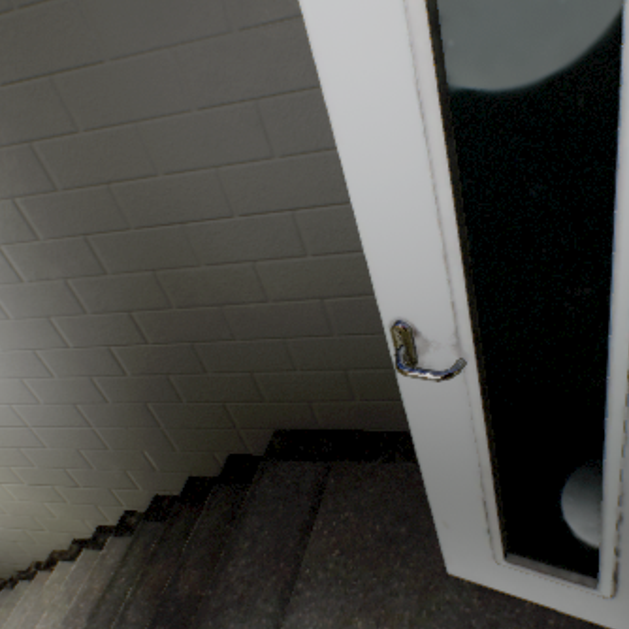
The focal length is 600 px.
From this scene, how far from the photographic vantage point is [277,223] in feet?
6.43

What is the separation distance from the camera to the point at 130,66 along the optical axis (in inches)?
70.4

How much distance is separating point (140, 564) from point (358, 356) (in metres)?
1.61

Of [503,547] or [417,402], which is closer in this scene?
[417,402]

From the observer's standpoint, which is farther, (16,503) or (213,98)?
(16,503)

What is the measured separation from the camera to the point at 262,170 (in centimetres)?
186

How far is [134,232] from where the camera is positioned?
2150 millimetres

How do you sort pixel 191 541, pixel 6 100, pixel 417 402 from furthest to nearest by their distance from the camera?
pixel 191 541 > pixel 6 100 > pixel 417 402

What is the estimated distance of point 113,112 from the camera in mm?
1889

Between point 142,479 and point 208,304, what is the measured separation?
139 centimetres

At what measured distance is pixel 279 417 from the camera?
256 cm

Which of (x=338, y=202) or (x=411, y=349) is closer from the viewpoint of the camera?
(x=411, y=349)

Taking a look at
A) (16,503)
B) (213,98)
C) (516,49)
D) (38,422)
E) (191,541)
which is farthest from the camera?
(16,503)

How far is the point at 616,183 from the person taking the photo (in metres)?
0.84

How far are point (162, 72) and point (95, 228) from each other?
2.15ft

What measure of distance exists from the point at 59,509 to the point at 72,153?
8.14ft

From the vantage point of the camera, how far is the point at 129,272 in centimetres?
227

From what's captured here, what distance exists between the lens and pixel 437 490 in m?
1.57

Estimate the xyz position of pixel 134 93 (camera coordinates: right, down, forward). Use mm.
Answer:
(-504, -616, 1833)

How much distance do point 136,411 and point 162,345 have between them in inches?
20.1

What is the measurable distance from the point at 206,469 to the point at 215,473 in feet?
0.16

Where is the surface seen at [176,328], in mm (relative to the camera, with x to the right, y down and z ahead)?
(-530, 68, 2390)

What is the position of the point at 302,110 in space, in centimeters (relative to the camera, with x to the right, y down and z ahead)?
(-3, -55, 172)
